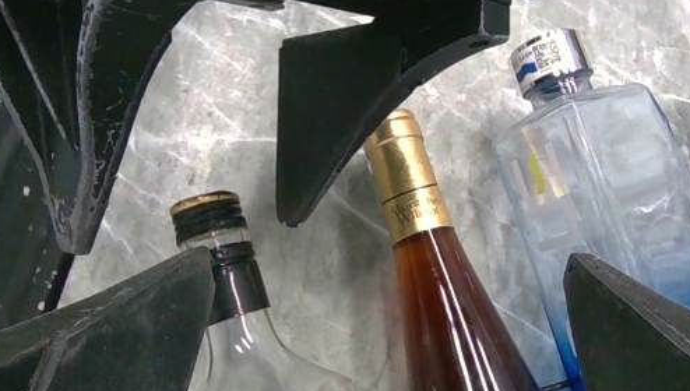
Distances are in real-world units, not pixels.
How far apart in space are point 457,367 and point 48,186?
0.17 m

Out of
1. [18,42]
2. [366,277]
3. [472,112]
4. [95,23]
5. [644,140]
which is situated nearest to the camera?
[95,23]

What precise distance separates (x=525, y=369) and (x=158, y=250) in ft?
0.62

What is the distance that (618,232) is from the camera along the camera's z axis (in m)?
0.24

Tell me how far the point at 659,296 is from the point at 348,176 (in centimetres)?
23.0

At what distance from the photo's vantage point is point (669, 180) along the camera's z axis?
249 millimetres

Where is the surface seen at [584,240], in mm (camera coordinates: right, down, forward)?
(99, 19, 242)

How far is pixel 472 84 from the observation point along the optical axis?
339 millimetres

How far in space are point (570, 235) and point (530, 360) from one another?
88 mm

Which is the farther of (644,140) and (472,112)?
(472,112)

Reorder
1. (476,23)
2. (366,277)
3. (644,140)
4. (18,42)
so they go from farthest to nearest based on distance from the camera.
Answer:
(366,277) > (644,140) > (476,23) > (18,42)

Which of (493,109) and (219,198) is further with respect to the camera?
(493,109)

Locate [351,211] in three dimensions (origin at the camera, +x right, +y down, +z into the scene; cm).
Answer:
(0.4, 0.8, 32.2)

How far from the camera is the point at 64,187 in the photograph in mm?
189

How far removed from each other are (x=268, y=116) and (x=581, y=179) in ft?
0.56

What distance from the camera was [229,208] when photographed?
25.7 centimetres

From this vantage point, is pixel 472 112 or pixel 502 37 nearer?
pixel 502 37

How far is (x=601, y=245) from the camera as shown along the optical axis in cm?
23.9

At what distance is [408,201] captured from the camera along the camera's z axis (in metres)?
0.27

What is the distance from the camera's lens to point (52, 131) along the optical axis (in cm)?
19.0

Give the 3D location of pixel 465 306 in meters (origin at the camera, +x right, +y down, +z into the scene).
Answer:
(0.053, 0.048, 0.260)

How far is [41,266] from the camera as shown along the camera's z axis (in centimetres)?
31.5

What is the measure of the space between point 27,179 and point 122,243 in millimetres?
60
